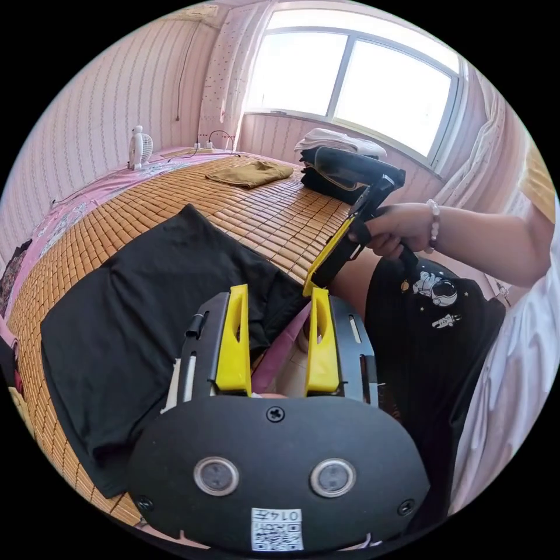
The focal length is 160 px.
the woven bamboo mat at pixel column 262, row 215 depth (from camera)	35.4 centimeters
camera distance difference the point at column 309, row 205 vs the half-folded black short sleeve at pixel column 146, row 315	26.2 centimeters
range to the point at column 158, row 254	23.2 centimeters
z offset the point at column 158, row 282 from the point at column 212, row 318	11.5 centimeters
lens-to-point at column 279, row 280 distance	24.0 centimeters
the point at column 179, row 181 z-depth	45.7 centimeters
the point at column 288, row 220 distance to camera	35.8 centimeters
